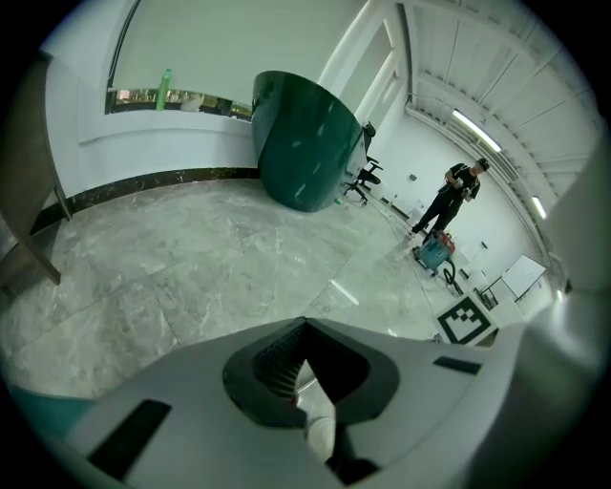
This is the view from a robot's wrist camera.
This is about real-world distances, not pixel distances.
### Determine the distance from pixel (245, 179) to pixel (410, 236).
I get 8.7 ft.

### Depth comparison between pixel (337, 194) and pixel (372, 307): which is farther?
It's pixel (337, 194).

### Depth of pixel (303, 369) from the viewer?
1.1 ft, roughly.

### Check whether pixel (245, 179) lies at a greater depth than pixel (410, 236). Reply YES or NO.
NO

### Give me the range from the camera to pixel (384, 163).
Its depth is about 11.3 ft.

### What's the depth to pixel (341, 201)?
It's roughly 5.2 ft from the lens.

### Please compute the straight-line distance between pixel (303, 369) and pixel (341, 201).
Close to 5.2 ft.

